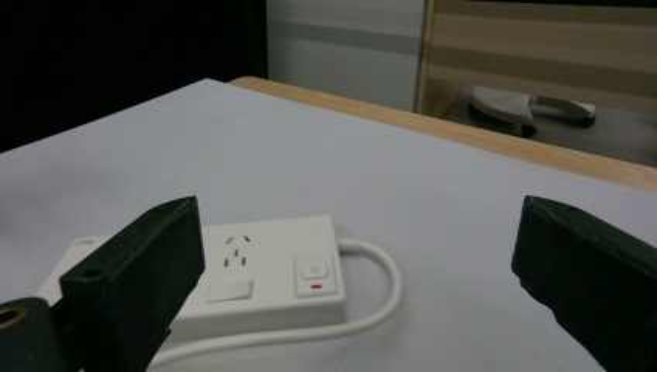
Q1. Work out how far the surface at (295, 138) is from the camera's viewpoint. (in inches)
A1. 17.5 inches

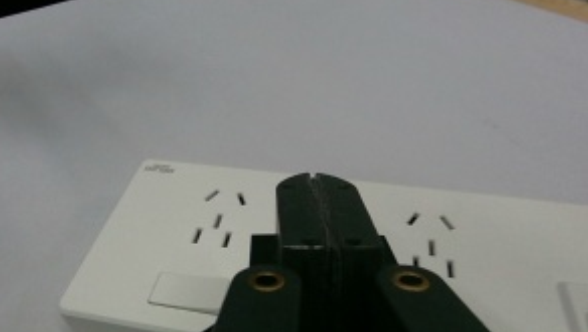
Q2. Work out how far the surface at (109, 29) is from the camera's viewpoint. (in inches)
A2. 14.9 inches

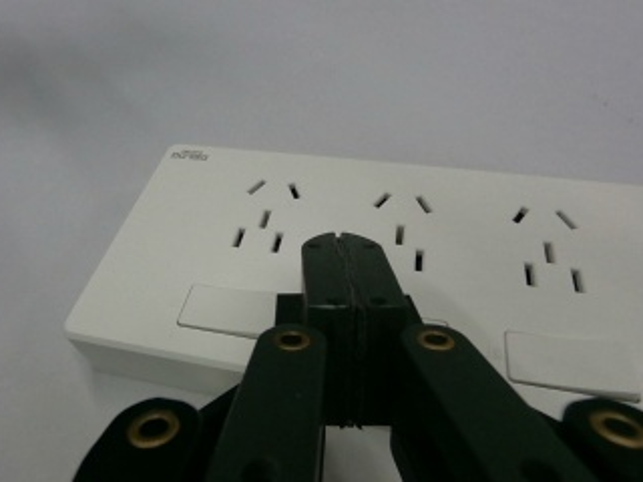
Q3. Work out how far the surface at (123, 362) is from the camera's viewpoint. (in inches)
A3. 5.0 inches

